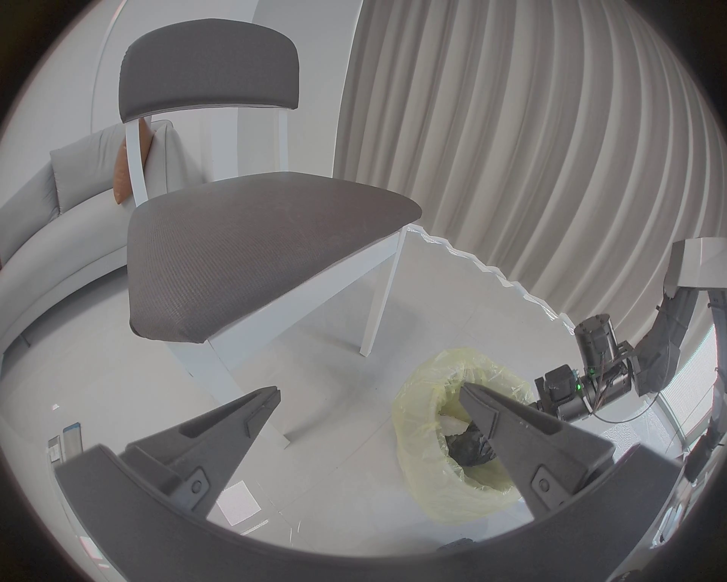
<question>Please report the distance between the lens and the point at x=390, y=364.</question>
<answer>56.7 cm</answer>
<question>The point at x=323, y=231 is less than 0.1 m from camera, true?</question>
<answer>no</answer>
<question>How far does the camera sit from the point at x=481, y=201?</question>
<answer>106.6 cm</answer>
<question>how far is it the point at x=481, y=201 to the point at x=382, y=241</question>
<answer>117.2 cm</answer>
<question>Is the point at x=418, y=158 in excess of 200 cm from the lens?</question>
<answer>no</answer>
